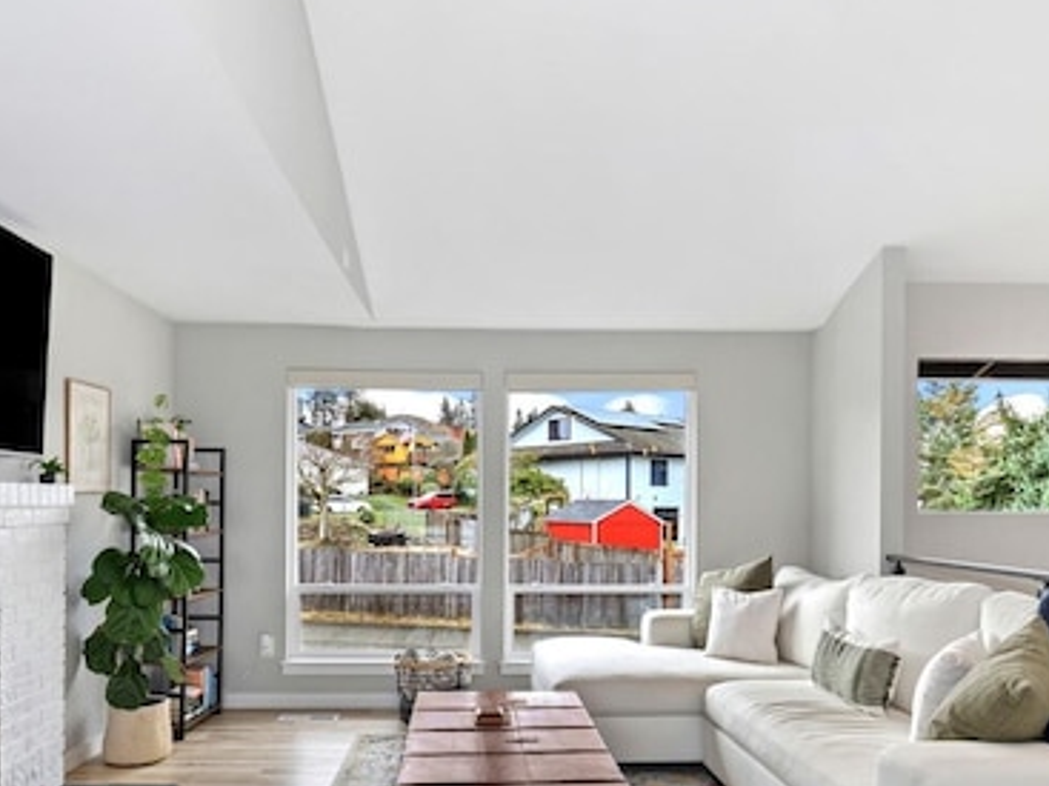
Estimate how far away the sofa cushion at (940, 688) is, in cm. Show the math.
Opposite edges: (976, 632), (912, 739)
True size ≈ 37.8 cm
Size in the image = √((976 - 912)² + (739 - 632)²) = 125 px
Focal length ≈ 940 px
Depth = focal length × true size / size in the image = 940 × 37.8 / 125 = 284.3 cm
